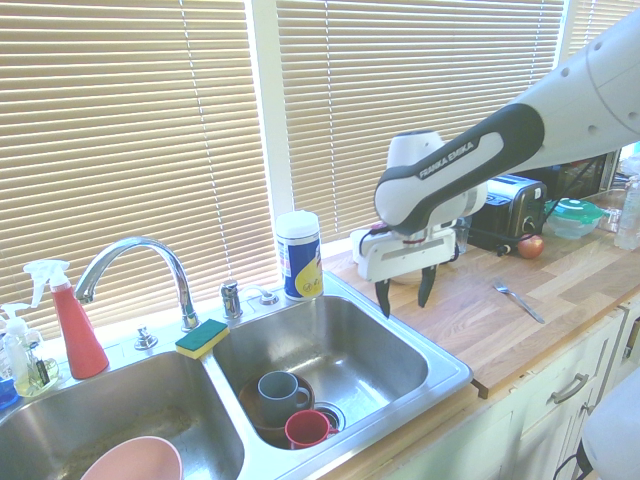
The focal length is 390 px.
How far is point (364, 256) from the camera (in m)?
0.69
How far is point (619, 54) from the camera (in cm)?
34.9
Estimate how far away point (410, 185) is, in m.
0.52
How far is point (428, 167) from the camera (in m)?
0.49
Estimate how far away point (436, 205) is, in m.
0.51
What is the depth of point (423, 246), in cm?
73.3
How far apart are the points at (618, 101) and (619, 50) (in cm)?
4.4
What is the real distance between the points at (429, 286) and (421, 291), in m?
0.02
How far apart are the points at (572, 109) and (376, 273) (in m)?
0.40
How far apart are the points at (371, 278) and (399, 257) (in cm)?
6.5
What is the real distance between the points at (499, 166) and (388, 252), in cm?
30.1
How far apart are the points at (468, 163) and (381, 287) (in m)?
0.34
